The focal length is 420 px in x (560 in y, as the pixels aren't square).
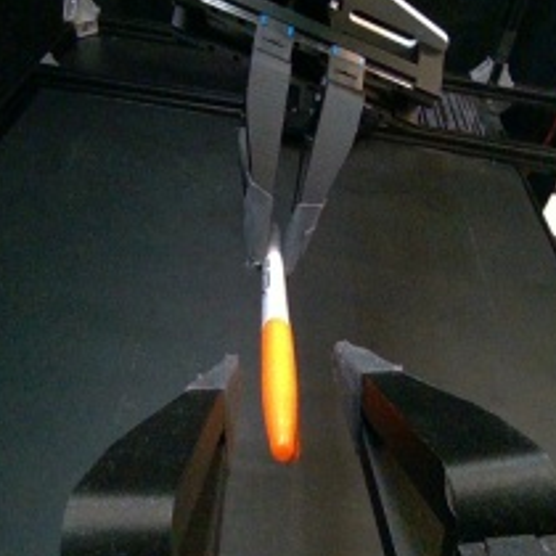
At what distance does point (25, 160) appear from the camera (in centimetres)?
52.2

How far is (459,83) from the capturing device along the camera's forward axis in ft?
2.499

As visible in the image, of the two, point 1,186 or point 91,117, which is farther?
point 91,117

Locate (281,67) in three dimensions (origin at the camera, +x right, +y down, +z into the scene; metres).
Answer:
(0.002, -0.073, 0.196)

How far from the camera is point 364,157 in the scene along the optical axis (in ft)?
2.006

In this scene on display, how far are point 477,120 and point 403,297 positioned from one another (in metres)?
0.405

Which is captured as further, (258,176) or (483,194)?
(483,194)

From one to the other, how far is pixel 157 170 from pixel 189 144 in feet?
0.208

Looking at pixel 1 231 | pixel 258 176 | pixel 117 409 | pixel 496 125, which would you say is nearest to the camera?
pixel 258 176

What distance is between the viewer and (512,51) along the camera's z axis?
0.763m

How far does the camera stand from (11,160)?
52.0 cm

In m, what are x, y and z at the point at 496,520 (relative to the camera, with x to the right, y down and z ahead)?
(0.033, 0.028, 0.062)

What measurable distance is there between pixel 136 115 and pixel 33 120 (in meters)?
0.138

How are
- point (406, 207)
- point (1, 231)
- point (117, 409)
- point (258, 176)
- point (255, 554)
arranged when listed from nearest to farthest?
point (258, 176)
point (255, 554)
point (117, 409)
point (1, 231)
point (406, 207)

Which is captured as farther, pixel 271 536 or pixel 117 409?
pixel 117 409

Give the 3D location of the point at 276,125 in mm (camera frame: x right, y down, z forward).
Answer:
(-1, -54, 200)

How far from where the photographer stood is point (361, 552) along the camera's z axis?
11.90 inches

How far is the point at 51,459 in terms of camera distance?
31.6cm

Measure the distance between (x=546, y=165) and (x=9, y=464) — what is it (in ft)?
2.478

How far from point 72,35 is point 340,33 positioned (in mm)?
677

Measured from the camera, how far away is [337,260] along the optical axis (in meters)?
0.479

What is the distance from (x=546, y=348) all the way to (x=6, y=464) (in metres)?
0.516

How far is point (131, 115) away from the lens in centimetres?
60.7
